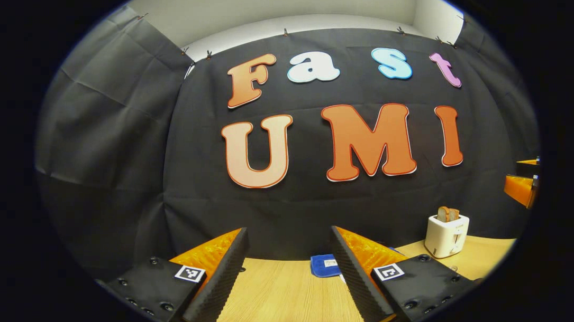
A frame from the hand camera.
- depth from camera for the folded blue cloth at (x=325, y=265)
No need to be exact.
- About 493 mm
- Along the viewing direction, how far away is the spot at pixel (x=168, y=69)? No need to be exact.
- About 652 mm
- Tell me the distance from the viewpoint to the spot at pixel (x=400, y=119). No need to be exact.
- About 522 mm
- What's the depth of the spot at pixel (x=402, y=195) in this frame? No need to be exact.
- About 496 mm
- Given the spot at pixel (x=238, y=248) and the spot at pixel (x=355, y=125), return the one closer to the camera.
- The spot at pixel (x=238, y=248)
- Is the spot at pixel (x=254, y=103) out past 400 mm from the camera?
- Yes
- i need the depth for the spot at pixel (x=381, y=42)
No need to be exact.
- About 589 mm
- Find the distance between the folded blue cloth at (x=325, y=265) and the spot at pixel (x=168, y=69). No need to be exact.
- About 1327 mm
